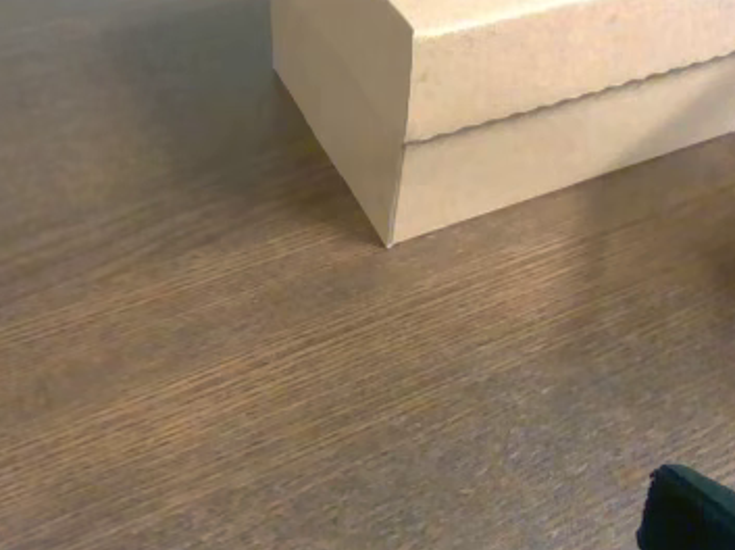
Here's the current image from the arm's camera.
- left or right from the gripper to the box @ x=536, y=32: right
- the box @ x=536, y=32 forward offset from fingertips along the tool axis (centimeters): 15.5
